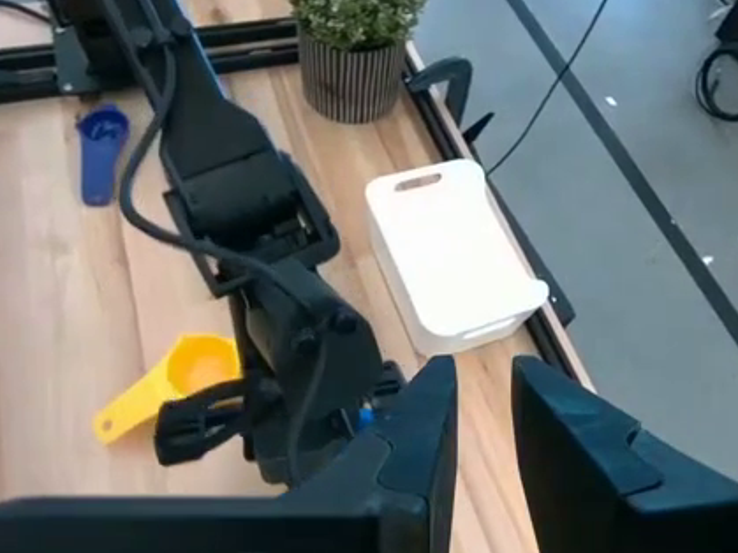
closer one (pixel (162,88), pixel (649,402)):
Pixel (162,88).
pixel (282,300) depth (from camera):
0.326 m.
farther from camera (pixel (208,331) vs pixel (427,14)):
Pixel (427,14).
